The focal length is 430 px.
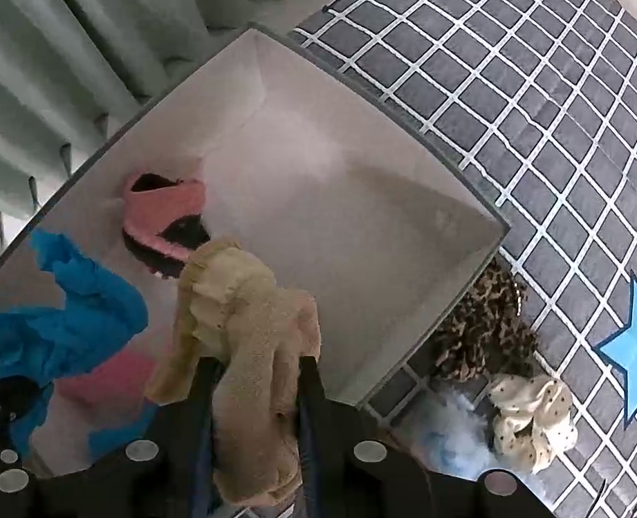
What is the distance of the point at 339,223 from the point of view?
0.310 m

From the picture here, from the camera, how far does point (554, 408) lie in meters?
0.232

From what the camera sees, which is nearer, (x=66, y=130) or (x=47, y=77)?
(x=47, y=77)

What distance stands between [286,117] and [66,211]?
0.593 feet

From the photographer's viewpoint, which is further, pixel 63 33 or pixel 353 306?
pixel 63 33

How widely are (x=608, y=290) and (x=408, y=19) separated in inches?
11.84

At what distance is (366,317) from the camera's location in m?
0.296

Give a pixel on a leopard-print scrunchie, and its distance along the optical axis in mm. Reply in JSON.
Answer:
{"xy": [483, 327], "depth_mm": 275}

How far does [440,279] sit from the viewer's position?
30.0 cm

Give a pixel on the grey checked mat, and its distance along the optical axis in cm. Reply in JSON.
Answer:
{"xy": [566, 99], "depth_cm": 33.9}

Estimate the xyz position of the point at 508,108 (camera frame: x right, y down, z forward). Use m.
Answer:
(0.171, -0.130, 0.334)

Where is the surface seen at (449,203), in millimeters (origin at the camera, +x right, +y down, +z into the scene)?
(80, -33, 249)

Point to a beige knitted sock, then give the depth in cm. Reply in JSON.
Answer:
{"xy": [248, 341], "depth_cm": 10.0}

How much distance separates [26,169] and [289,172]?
799mm

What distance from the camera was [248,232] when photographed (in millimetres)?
307

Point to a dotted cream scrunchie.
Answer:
(532, 417)

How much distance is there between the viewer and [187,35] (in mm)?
845

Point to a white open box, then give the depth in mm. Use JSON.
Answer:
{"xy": [393, 265], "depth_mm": 303}

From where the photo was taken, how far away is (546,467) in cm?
25.6

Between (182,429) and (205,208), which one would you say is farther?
(205,208)

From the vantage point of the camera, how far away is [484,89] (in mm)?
338

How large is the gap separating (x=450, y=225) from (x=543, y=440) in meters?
0.164
